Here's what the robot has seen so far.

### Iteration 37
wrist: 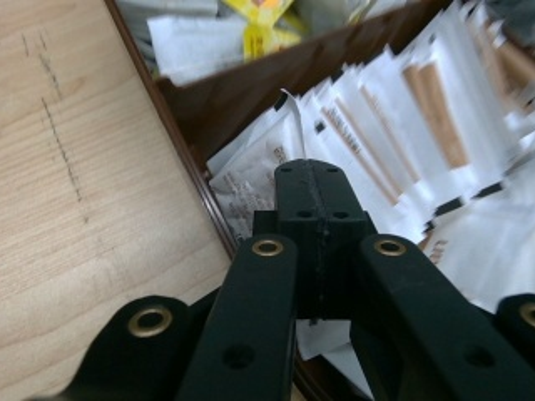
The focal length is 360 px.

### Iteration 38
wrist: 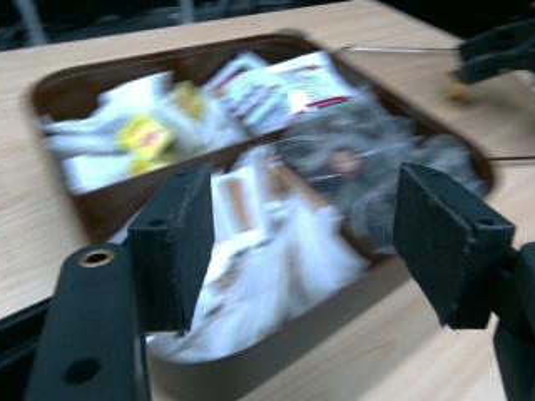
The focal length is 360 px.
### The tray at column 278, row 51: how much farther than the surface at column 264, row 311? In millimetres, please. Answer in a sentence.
The tray at column 278, row 51 is farther by 197 mm.

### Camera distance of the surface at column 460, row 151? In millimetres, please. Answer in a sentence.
The surface at column 460, row 151 sits about 255 mm away.

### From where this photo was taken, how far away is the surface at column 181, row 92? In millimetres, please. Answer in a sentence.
I'd estimate 291 mm.

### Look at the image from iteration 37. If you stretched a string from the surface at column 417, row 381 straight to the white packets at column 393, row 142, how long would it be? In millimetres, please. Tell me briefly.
Somewhere around 86 mm.

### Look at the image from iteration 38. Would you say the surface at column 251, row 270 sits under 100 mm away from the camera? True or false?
False

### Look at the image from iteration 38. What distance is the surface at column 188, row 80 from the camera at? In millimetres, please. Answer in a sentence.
It's roughly 333 mm from the lens.

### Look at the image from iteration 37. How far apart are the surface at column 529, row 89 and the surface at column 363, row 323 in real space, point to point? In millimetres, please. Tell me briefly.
Just about 99 mm.

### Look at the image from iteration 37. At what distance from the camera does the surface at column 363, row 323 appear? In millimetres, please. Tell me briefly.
Depth: 80 mm.

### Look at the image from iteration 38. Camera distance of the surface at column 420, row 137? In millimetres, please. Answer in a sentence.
Its depth is about 281 mm.

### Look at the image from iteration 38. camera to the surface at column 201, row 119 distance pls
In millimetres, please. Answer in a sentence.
The surface at column 201, row 119 sits about 274 mm away.

